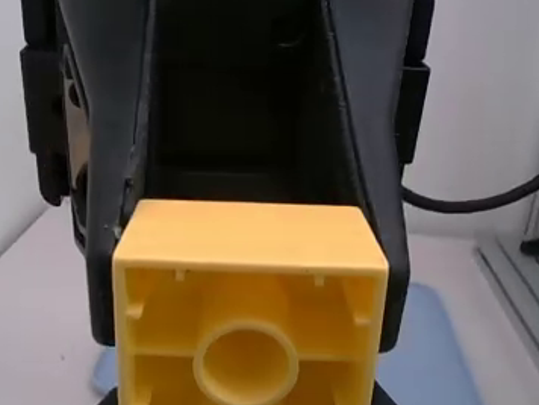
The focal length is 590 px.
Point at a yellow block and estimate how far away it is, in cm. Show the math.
Location: (249, 304)
Edge pixels: (120, 379), (373, 379)
Apparent span = 373 - 120 = 253 px
Actual span ≈ 3.1 cm
Distance = focal length · actual span / apparent span = 590 · 3.1 / 253 = 7.2 cm
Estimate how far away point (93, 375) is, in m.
0.58
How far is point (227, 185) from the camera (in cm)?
14.8
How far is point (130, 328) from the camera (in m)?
0.07
